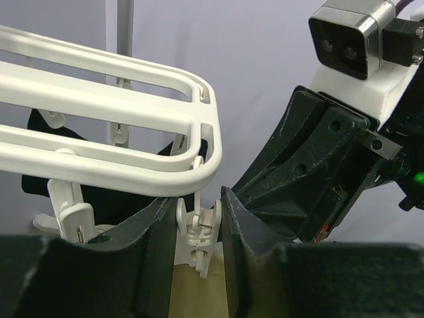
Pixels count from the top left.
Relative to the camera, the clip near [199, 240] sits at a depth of 15.4 cm.
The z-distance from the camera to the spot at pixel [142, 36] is 58.2 cm.
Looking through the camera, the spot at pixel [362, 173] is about 17.1 cm away.
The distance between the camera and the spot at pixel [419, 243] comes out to 67.4 cm.
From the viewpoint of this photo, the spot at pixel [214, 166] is 13.1 cm away.
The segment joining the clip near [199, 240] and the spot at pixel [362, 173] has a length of 11.6 cm.
